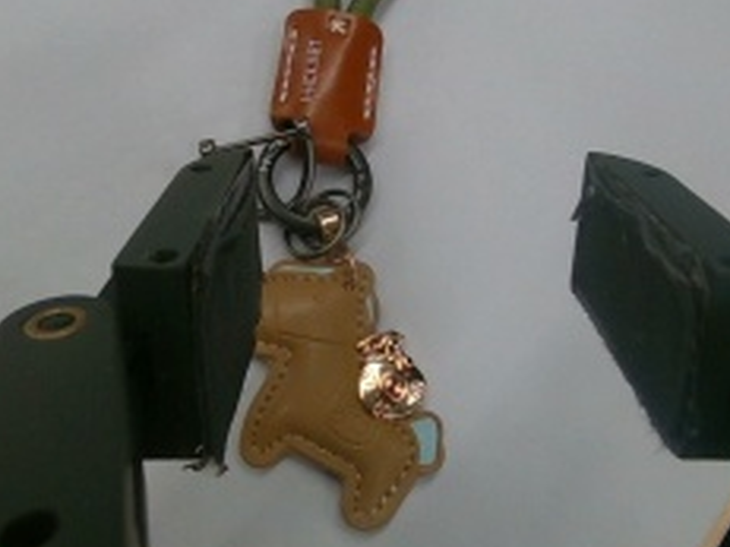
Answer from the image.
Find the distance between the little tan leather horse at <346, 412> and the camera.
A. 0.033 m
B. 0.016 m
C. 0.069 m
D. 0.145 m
D. 0.145 m
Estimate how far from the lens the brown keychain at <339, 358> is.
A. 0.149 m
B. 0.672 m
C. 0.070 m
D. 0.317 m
A. 0.149 m
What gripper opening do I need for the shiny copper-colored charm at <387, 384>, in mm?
13 mm.
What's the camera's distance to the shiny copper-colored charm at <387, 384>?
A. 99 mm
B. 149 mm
B. 149 mm
